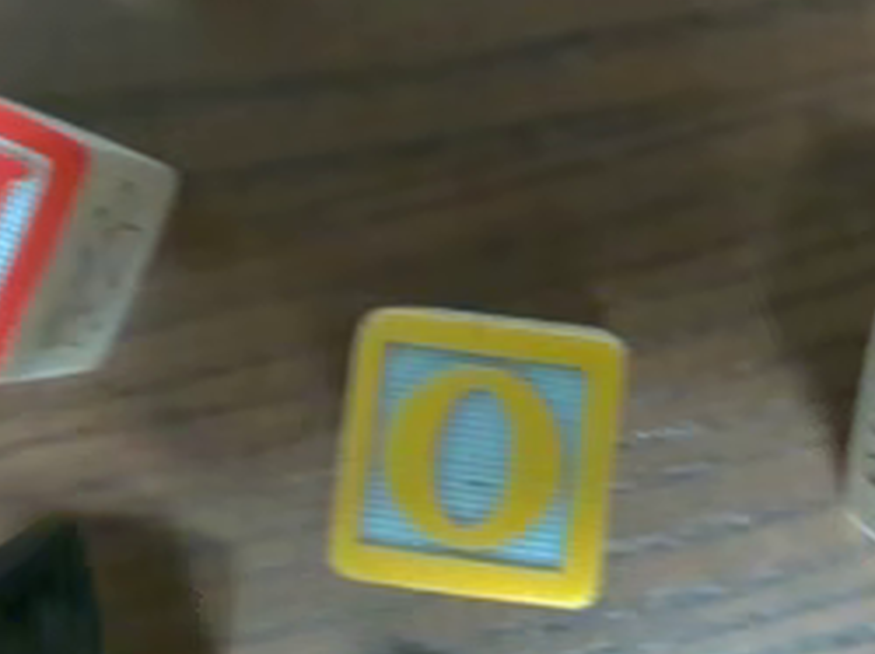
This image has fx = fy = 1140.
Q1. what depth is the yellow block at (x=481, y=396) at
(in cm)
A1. approximately 12.5 cm

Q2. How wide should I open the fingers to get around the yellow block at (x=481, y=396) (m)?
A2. approximately 0.029 m

